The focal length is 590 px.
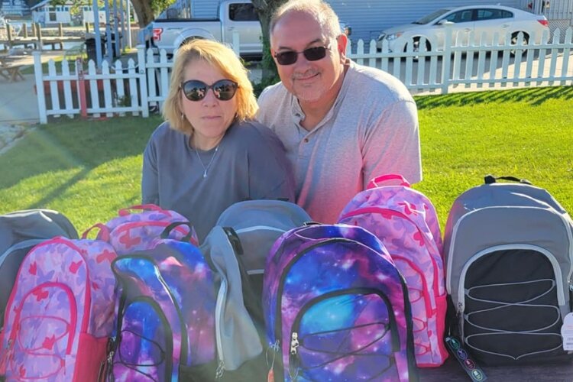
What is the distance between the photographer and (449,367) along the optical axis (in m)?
1.85

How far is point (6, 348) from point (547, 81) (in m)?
10.6

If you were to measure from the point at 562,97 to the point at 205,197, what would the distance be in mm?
8650

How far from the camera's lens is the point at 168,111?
2666 millimetres

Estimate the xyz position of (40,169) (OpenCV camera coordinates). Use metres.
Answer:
(-2.69, -0.23, 6.50)

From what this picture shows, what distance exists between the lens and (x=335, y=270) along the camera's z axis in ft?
5.11

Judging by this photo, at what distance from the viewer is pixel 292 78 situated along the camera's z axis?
257 cm

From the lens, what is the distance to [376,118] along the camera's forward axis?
2566 mm

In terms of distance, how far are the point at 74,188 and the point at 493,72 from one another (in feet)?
24.5

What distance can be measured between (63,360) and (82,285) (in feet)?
0.67

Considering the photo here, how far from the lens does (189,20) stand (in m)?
15.6

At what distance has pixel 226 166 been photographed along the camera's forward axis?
8.27 feet

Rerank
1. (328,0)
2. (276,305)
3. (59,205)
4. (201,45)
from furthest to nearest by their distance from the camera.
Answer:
(328,0) > (59,205) > (201,45) > (276,305)

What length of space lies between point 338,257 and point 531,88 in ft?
32.8

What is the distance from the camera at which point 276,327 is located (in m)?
1.60

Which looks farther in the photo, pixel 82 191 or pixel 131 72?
pixel 131 72

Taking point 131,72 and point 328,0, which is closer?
point 131,72

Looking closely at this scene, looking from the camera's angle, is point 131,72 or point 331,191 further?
point 131,72

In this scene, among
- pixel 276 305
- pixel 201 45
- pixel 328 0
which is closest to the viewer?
pixel 276 305

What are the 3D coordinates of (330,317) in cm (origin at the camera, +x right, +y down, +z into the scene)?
(11, 33, 154)

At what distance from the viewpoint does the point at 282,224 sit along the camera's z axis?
1956mm

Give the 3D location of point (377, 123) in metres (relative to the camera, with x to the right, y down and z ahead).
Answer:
(0.39, -0.29, 2.57)

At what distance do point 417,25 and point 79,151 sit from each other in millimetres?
11048
